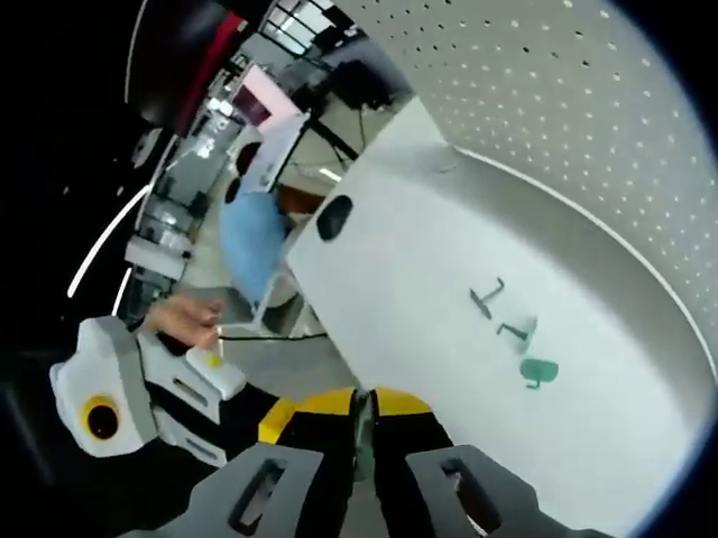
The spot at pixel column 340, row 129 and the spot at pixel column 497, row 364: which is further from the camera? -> The farther one is the spot at pixel column 340, row 129.
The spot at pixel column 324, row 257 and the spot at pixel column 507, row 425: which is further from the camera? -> The farther one is the spot at pixel column 324, row 257.
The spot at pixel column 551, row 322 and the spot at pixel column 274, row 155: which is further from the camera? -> The farther one is the spot at pixel column 274, row 155.
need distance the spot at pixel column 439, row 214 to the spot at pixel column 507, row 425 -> approx 30.3cm
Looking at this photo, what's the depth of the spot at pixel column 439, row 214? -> The spot at pixel column 439, row 214 sits about 33.7cm away.
